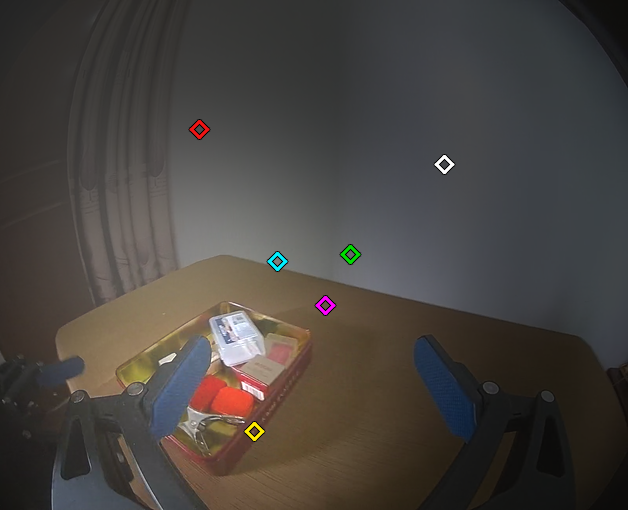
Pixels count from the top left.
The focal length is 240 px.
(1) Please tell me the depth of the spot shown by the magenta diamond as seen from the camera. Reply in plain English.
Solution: 525 mm.
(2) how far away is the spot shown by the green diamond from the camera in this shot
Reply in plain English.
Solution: Its depth is about 606 mm.
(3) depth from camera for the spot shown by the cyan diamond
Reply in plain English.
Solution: I'd estimate 699 mm.
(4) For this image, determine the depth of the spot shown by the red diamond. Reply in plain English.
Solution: Roughly 664 mm from the viewpoint.
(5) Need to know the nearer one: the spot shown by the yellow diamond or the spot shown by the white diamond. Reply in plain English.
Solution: Looks like the spot shown by the yellow diamond.
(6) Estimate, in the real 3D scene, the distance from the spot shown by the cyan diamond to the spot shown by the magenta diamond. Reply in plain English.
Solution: Somewhere around 238 mm.
